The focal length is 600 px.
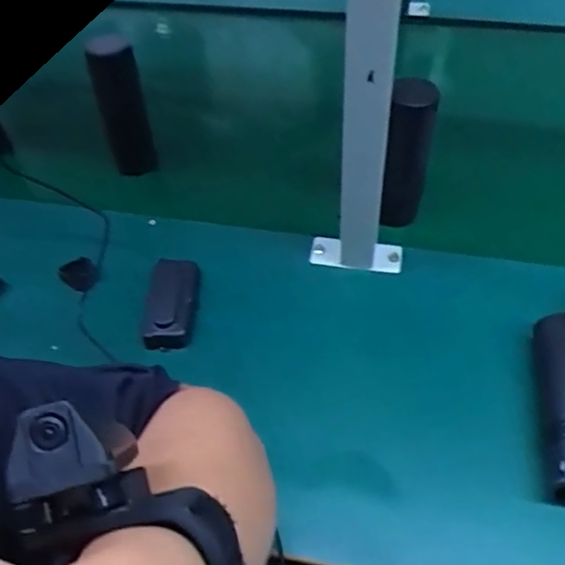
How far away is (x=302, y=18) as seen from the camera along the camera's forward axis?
103.0 cm

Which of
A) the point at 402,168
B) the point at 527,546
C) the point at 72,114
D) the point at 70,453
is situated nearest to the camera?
the point at 70,453

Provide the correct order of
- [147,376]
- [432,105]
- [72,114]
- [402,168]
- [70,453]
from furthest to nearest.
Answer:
[72,114] → [402,168] → [432,105] → [147,376] → [70,453]

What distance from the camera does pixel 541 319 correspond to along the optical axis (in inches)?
22.45

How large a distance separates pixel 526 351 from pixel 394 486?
0.590 feet

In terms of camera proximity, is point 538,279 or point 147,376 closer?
point 147,376

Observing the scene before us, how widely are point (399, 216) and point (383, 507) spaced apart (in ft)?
1.11

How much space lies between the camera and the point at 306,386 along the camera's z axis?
600 millimetres

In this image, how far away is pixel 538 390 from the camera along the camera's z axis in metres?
0.55

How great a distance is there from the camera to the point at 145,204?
2.707 feet

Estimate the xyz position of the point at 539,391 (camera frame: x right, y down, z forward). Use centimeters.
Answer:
(23.2, 9.9, 54.6)

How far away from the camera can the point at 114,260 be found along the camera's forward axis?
69.2 centimetres

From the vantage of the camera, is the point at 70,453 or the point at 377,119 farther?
the point at 377,119

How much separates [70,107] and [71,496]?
701 mm

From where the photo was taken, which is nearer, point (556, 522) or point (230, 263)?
point (556, 522)

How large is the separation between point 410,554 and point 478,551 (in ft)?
0.20

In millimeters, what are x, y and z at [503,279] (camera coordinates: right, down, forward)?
(225, -3, 615)

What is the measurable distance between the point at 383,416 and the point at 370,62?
1.051 feet

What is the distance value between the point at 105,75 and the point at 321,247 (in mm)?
334

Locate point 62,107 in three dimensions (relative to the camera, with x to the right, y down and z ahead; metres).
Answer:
(-0.292, -0.232, 0.801)

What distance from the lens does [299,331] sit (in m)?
0.63

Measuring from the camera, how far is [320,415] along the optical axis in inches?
22.84

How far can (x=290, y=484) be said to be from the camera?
534 millimetres
